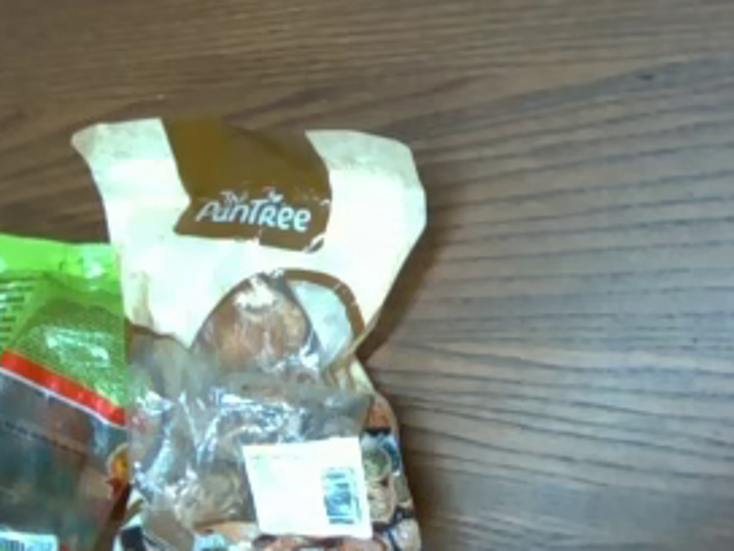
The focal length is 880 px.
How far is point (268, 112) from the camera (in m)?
0.43
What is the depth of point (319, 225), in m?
0.37
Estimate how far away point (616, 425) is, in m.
0.34
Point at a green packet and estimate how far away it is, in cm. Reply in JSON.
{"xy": [14, 492], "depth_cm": 39.6}
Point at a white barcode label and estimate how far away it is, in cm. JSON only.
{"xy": [303, 476], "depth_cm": 35.0}
